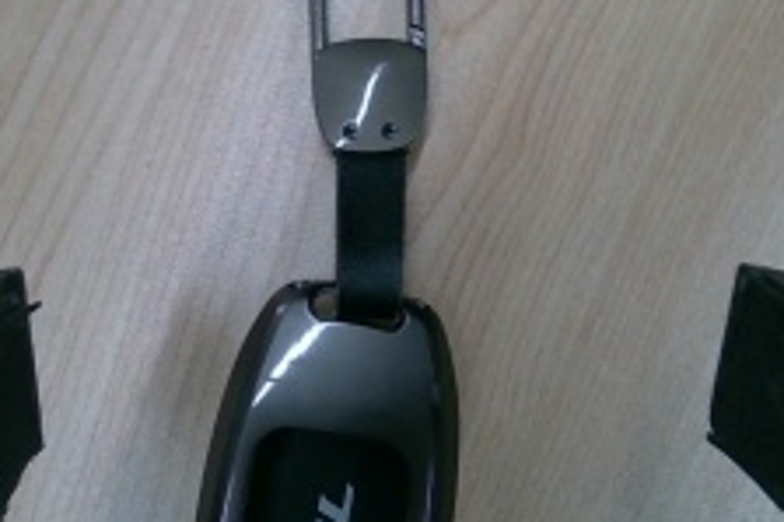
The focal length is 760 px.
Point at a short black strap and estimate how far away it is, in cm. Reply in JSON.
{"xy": [369, 173], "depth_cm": 13.2}
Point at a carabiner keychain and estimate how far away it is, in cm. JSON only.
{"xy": [330, 474], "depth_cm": 12.2}
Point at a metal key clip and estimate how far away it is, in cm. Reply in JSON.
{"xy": [369, 75], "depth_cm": 13.3}
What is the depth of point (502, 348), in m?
0.136
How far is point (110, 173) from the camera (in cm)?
14.4
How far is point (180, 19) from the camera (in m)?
0.145
